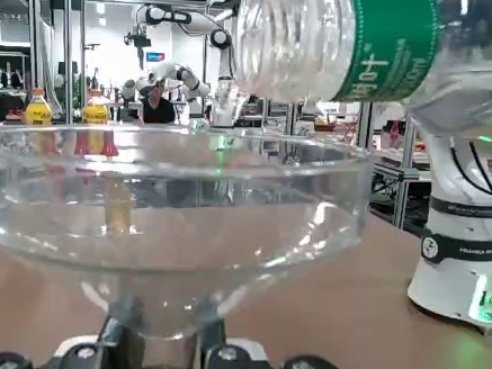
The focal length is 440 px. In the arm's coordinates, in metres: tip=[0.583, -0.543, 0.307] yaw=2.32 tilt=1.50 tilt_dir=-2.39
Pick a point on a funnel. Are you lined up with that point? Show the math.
Funnel: at (172, 223)
Where the gripper would land if lowered straight down: below the image
Error right in the image ~ 0.004 m
Error up in the image ~ -0.052 m (measured parallel to the ground, though from here the point appears above the landing spot)
Image right, in the arm's axes = (cos(yaw), sin(yaw)) = (cos(2.32), sin(2.32)) = (-0.681, 0.732)
Image up, in the arm's axes = (-sin(yaw), cos(yaw)) = (-0.732, -0.681)
Move = error right * image right + error up * image up = 0.004 * (-0.681, 0.732) + (-0.052) * (-0.732, -0.681) = (0.035, 0.038) m
New position = tip + move = (0.583, -0.543) + (0.035, 0.038) = (0.618, -0.505) m
Distance to move = sqrt(0.035**2 + 0.038**2) = 0.052 m
Lined up (within 0.02 m)? 0.052 >= 0.02, so no
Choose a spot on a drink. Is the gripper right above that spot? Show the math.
Drink: at (453, 43)
Where the gripper would land if lowered straight down: below the image
Error right in the image ~ 0.106 m
Error up in the image ~ 0.034 m
Image right, in the arm's axes = (cos(yaw), sin(yaw)) = (cos(2.32), sin(2.32)) = (-0.681, 0.732)
Image up, in the arm's axes = (-sin(yaw), cos(yaw)) = (-0.732, -0.681)
Move = error right * image right + error up * image up = 0.106 * (-0.681, 0.732) + 0.034 * (-0.732, -0.681) = (-0.097, 0.054) m
New position = tip + move = (0.583, -0.543) + (-0.097, 0.054) = (0.486, -0.489) m
Distance to move = sqrt((-0.097)**2 + 0.054**2) = 0.111 m
Lined up (within 0.02 m)? 0.111 >= 0.02, so no
